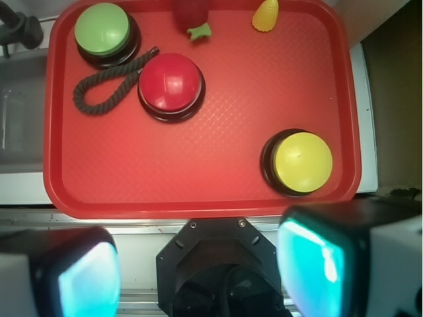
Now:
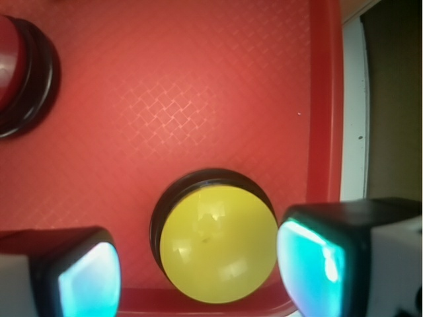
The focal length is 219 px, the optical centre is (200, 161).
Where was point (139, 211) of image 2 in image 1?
[252, 155]
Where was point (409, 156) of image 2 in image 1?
[395, 114]
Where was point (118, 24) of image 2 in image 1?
[231, 59]
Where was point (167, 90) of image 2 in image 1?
[260, 91]
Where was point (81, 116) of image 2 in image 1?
[218, 108]
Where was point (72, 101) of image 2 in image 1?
[212, 100]
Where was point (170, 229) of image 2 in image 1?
[279, 153]
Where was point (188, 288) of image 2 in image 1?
[290, 182]
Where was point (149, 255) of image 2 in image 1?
[259, 179]
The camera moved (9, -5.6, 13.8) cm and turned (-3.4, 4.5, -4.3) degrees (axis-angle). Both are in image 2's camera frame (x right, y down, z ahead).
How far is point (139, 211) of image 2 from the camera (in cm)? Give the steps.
In image 1: (252, 155)
Lens distortion: small
Corrected for the turn = (252, 155) rotated by (3.4, -4.5, 4.3) degrees = (235, 145)
Disparity in x = 235 - 139 = 96 px
Pixels from centre = 235 - 200 = 35 px
Depth = (focal length * move right - pixels from centre * move ahead) / disparity = (219 * 9 - 35 * 13.8) / 96 = (1971 - 483) / 96 = 1488 / 96 = 15.5 cm
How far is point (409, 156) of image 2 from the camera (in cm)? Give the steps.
In image 1: (395, 114)
Lens distortion: too large to triangulate
Estimated depth ~ 14.3 cm
